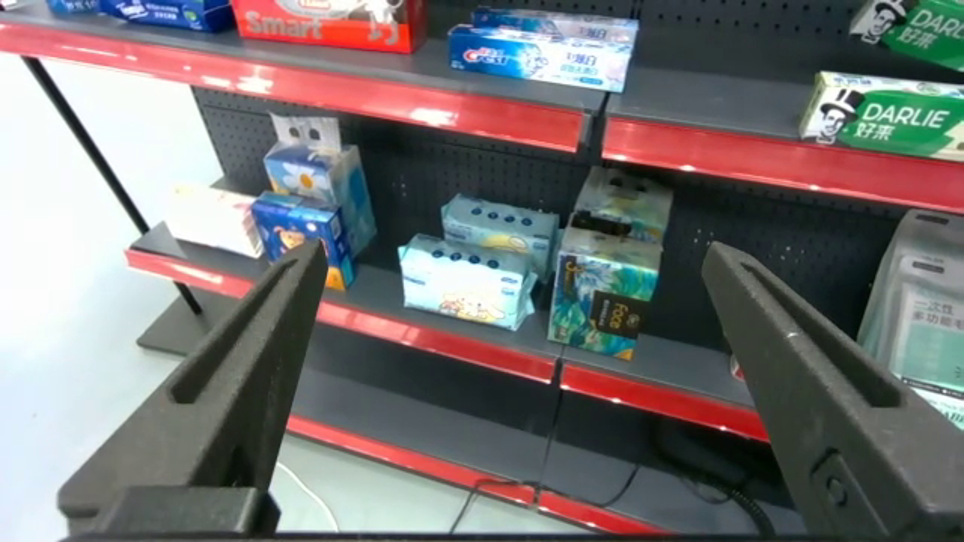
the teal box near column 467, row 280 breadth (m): 0.117
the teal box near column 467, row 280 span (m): 0.206
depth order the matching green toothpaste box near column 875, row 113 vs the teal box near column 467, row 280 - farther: teal box
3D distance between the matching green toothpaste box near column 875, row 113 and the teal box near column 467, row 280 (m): 0.519
